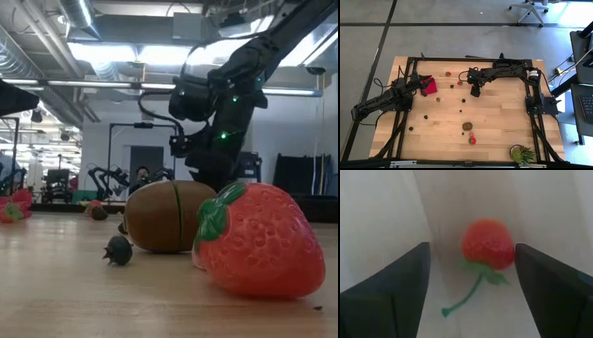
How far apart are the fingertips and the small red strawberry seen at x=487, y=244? It's 1.3 cm.
